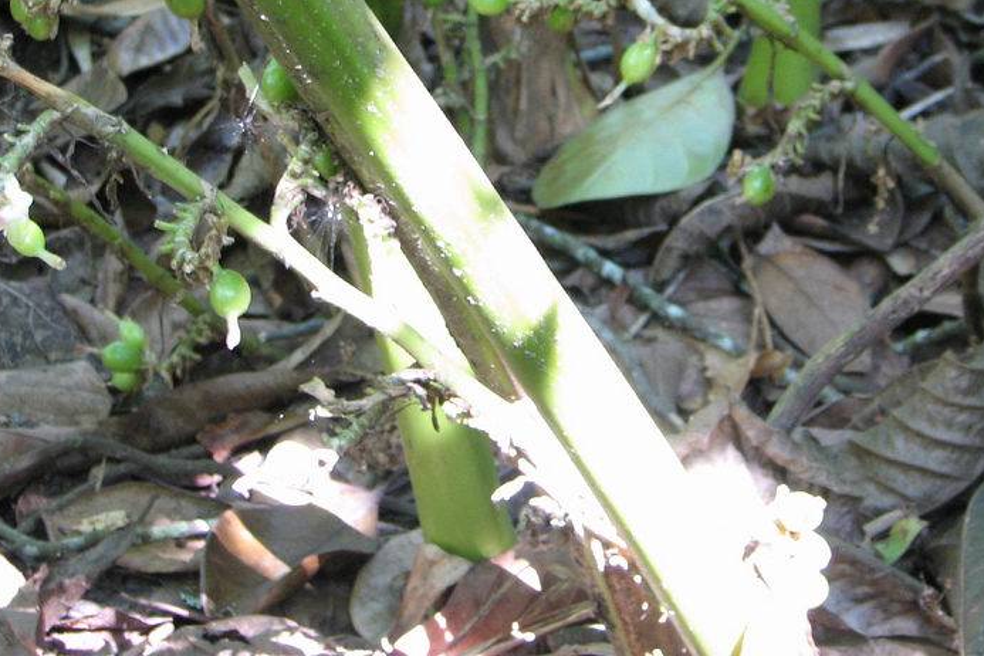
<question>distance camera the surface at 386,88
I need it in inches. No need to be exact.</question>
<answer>33 inches</answer>
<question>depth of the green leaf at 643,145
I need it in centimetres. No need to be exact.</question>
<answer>126 centimetres</answer>
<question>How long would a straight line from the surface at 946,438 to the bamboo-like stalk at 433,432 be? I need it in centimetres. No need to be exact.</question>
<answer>25 centimetres</answer>
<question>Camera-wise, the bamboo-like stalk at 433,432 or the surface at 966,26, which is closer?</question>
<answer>The bamboo-like stalk at 433,432</answer>
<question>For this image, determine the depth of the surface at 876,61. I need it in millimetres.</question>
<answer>1371 millimetres</answer>
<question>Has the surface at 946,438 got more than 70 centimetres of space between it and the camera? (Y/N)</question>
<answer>Y</answer>
